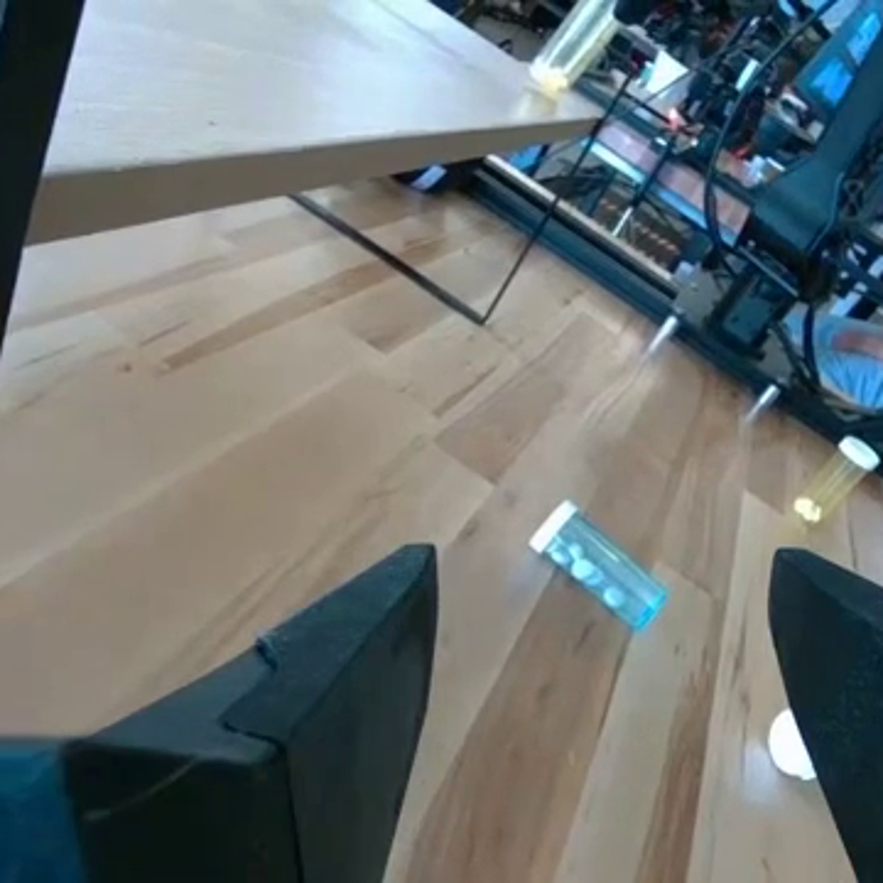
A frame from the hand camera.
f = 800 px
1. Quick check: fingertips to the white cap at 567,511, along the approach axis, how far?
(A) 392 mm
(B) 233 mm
B
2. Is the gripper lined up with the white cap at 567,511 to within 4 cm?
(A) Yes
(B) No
B
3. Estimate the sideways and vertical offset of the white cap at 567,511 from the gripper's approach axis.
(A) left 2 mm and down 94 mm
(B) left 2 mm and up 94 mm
A
